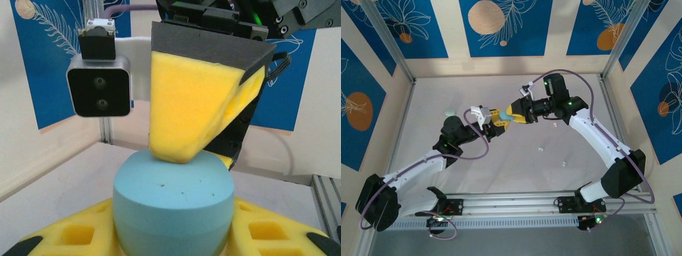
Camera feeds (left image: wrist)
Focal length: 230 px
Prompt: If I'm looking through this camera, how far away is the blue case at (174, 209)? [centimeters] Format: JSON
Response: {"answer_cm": 5.9}

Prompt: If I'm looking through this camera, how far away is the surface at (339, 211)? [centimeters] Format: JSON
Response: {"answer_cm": 52.9}

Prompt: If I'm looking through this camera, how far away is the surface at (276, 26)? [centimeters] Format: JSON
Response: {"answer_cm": 18.0}

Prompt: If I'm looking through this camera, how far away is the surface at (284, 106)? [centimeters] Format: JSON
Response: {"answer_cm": 63.9}

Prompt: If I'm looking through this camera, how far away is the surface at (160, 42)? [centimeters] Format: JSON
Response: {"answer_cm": 9.1}

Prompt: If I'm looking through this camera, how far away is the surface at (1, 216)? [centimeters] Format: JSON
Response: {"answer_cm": 50.3}

